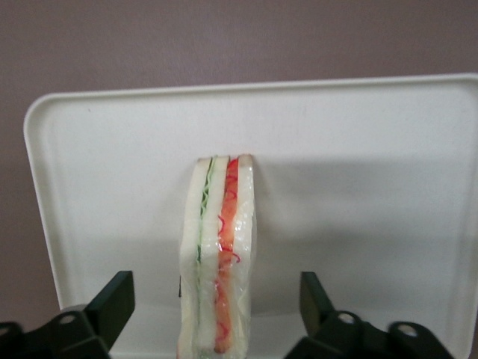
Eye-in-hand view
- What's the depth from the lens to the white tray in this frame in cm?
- about 23.6 centimetres
